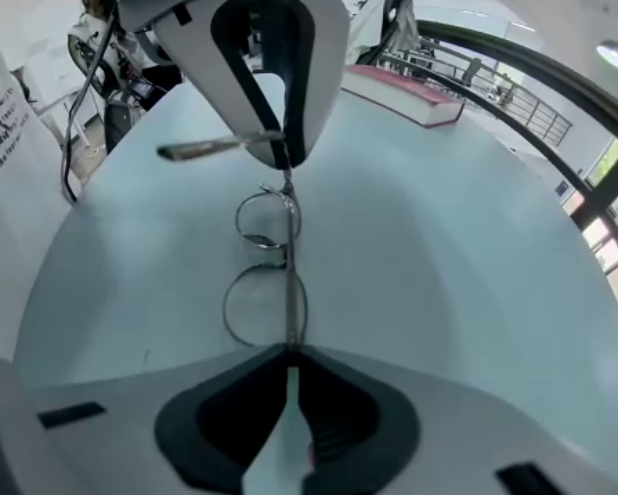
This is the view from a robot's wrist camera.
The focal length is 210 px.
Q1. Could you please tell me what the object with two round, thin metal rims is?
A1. It is a pair of glasses with a thin metal frame.

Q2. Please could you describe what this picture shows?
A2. Two grippers, one at the top and one at the bottom, are handling a pair of round metal-framed glasses above a pale table, with a red book at the far edge and a room with railings behind.

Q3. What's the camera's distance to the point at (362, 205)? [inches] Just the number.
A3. 7.8

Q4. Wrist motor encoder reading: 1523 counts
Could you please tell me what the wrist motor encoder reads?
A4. The wrist motor encoder reads 1523 counts.

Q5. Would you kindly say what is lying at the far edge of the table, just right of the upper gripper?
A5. It is a thick book with a red cover.

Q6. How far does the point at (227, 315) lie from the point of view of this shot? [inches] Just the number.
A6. 5.2

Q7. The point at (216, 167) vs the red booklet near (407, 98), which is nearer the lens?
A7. point at (216, 167)

